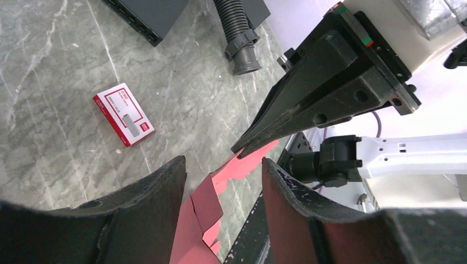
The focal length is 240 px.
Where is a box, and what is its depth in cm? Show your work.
Location: (115, 101)
Endpoints: (108, 89), (140, 140)
Apparent size = √((140 − 108)² + (140 − 89)²) = 60 px
Physical size ≈ 6.8 cm
Depth = focal length × physical size ÷ apparent size = 240 × 6.8 ÷ 60 = 27.2 cm
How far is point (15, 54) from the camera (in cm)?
23.1
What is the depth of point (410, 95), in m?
0.139
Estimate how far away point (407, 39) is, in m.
0.123
